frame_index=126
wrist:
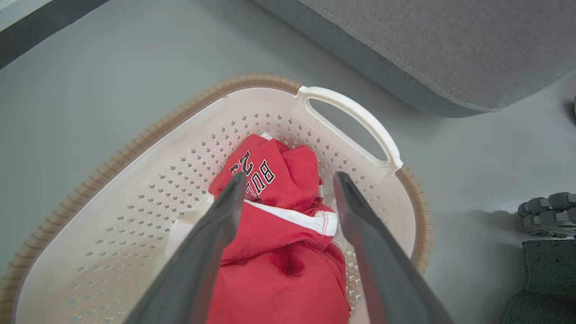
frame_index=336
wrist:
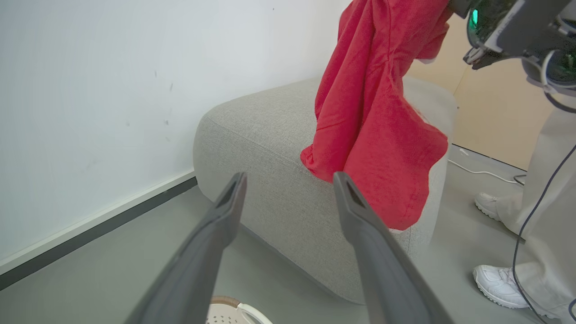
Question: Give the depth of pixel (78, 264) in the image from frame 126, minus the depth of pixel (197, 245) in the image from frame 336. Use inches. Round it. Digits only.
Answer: 4

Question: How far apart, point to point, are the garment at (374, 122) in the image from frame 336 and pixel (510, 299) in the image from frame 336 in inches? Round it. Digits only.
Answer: 28

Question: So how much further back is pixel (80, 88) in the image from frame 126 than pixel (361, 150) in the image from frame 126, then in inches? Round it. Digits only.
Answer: 4

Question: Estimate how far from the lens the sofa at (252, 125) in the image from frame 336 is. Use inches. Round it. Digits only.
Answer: 18

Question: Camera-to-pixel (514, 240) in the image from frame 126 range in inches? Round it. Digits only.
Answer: 13

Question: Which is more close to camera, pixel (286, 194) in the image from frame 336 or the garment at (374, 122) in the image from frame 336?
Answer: garment at (374, 122) in the image from frame 336

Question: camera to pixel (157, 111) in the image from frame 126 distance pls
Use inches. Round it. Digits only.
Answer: 13

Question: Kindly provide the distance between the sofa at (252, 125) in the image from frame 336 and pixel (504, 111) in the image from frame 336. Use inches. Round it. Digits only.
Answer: 56

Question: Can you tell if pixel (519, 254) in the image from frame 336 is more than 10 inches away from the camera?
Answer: Yes.

